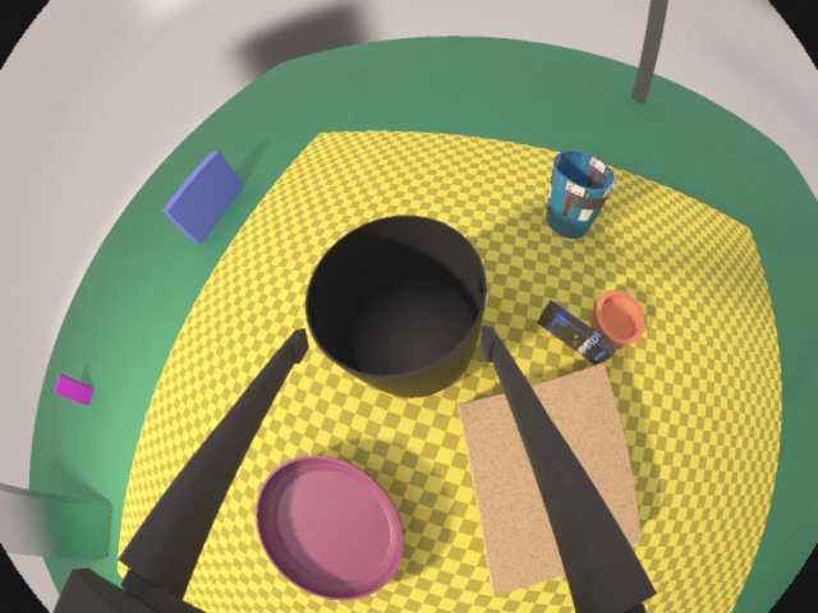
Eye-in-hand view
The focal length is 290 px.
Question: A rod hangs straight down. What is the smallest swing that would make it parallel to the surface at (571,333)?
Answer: around 1 degree

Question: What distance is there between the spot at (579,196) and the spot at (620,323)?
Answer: around 11.6 cm

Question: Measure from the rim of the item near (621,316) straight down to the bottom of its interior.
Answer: around 1.3 cm

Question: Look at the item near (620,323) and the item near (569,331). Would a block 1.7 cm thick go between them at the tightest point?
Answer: no

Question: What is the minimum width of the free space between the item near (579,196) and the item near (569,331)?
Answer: around 9.2 cm

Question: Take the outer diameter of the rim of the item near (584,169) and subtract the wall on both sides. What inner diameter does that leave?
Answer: around 5.4 cm

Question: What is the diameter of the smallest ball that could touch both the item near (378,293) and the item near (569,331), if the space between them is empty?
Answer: around 5.1 cm

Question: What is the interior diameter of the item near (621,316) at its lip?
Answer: around 4.0 cm

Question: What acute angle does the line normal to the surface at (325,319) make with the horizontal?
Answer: around 1 degree

